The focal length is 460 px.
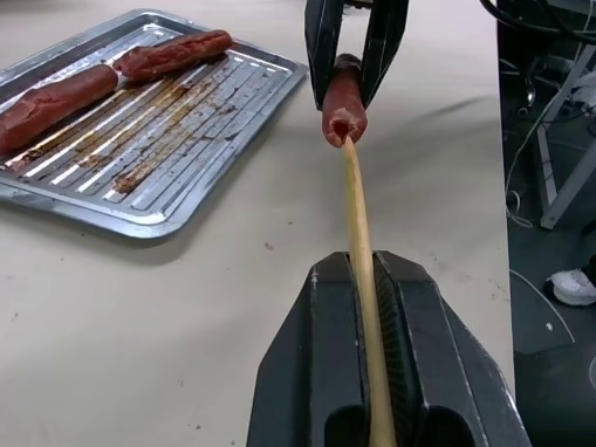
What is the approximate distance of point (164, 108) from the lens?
0.266 metres

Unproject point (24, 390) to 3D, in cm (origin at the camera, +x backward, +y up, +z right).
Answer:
(-13.7, -4.9, -8.1)

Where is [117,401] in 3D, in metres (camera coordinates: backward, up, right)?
(-0.137, -0.054, -0.054)

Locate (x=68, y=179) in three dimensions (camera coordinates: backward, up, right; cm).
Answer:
(-20.7, 1.9, -10.1)

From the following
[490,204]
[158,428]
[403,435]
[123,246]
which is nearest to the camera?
[403,435]

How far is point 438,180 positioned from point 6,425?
22.4cm

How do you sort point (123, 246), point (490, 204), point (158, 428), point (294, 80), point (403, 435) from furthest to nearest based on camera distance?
point (294, 80), point (490, 204), point (123, 246), point (158, 428), point (403, 435)

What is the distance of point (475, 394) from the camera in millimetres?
59

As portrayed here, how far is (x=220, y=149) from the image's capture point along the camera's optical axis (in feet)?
0.793

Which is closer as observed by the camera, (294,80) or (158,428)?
(158,428)

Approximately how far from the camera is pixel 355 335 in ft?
0.221

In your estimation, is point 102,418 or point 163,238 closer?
point 102,418

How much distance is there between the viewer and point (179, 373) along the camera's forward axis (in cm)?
14.7

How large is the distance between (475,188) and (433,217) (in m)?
0.046

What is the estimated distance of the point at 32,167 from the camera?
210 mm

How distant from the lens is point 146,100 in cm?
27.1

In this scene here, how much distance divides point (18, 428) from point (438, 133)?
0.274 metres

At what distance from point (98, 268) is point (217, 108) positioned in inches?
5.24

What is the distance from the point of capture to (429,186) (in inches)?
9.99

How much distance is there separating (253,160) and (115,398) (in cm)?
13.9

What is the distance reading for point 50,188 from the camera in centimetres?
20.0

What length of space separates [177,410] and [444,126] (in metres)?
0.256
